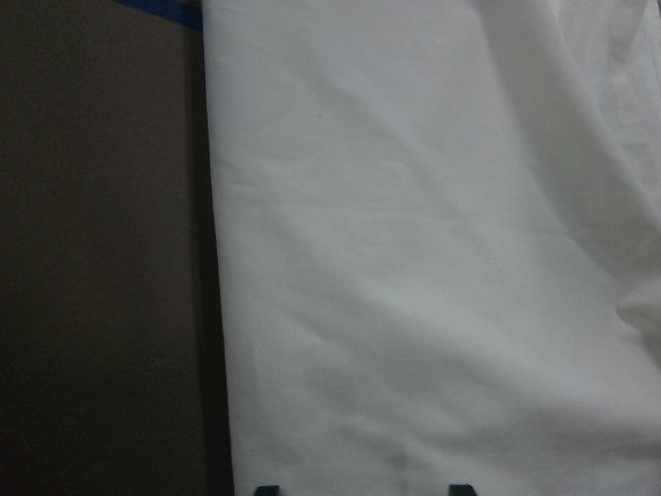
Where along the depth axis is the point at (506, 36), counting from the camera, in inches? Roughly is fine. Digits only.
=> 10
Looking at this photo, what's the depth of the point at (384, 265), in inches? Roughly is fine. Digits only.
=> 7
Depth-wise, the point at (538, 285) or the point at (285, 196): which comes first?
=> point at (285, 196)
Find the distance between the point at (151, 125) and the camera. [inches] Roughly is fine. Digits only.
=> 7
Estimate the distance from the camera to the point at (431, 73). [inches] Roughly is fine. Digits only.
=> 9
Depth of the point at (283, 124) from the viewer, in inches? Roughly is fine. Digits only.
=> 7
